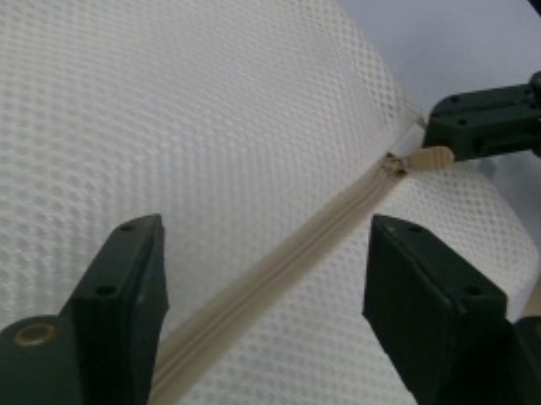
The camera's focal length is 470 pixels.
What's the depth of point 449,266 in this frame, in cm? Estimated at 8.2 centimetres.
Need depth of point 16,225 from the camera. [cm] Depth: 12.3 centimetres.
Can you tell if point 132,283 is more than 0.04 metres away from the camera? Yep.
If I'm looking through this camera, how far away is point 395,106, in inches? 9.2 inches from the camera.
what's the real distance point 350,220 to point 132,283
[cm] Looks like 12.9 centimetres.
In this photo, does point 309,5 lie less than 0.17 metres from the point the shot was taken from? Nope.
